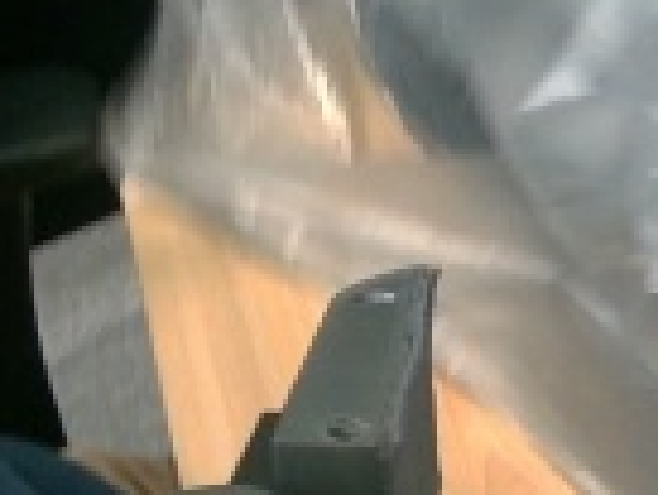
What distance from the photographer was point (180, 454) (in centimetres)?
48.4

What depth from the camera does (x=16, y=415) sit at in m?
0.629

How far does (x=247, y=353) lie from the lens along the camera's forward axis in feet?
1.718

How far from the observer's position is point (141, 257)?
0.610 metres

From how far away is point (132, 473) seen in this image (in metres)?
0.490

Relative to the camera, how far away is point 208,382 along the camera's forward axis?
1.695 feet

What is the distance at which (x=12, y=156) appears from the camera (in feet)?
1.681

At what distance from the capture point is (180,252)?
60.3 cm

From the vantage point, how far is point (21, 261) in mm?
583

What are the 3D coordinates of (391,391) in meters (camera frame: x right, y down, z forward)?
(0.005, 0.011, 0.082)
